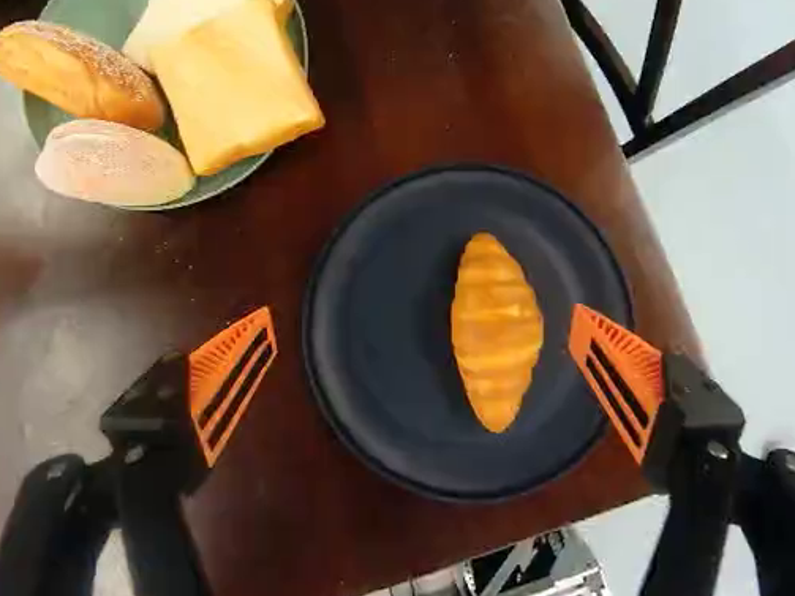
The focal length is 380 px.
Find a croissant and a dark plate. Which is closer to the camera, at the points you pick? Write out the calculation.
Croissant: pixel (497, 334), depth ≈ 26.3 cm
Dark plate: pixel (375, 372), depth ≈ 30.3 cm
Depths: 26.3 < 30.3
Closer: croissant
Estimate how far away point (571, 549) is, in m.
0.513
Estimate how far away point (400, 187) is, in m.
0.312
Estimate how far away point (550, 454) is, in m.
0.286
